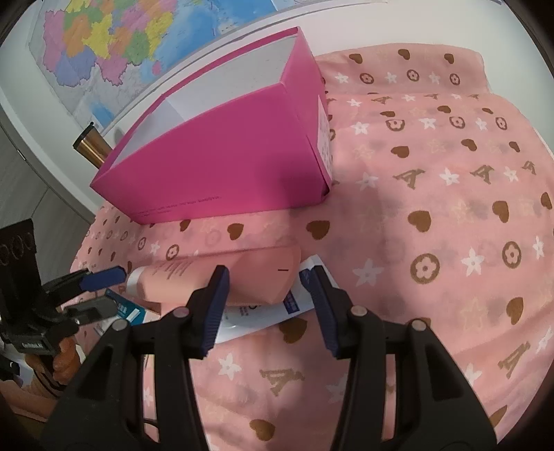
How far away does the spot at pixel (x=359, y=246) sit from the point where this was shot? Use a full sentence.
Seen from the camera, the spot at pixel (x=359, y=246) lies at a depth of 13.6 cm.
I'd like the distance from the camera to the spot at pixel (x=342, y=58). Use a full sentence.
The distance from the camera to the spot at pixel (x=342, y=58) is 23.7 cm.
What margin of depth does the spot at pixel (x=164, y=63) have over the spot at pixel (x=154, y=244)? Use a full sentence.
The range offset of the spot at pixel (x=164, y=63) beyond the spot at pixel (x=154, y=244) is 6.8 cm.
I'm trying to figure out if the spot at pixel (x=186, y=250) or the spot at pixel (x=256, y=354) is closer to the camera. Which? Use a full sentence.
Of the two, the spot at pixel (x=186, y=250) and the spot at pixel (x=256, y=354), the one nearest the camera is the spot at pixel (x=256, y=354).
